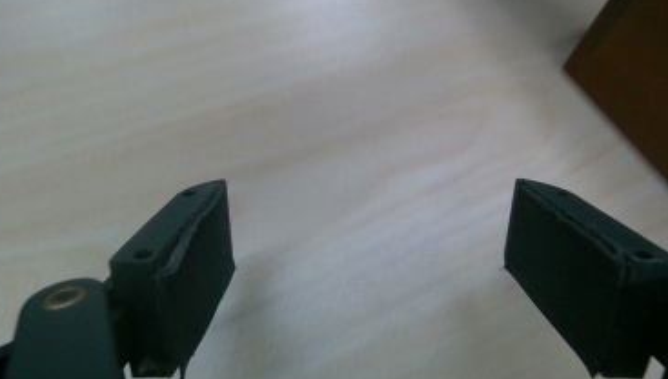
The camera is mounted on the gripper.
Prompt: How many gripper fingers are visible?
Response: There are two gripper fingers.

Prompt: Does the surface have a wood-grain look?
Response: Yes, a pale wood grain

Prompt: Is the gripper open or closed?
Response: Open

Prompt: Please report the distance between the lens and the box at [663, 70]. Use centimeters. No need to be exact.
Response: 12 cm

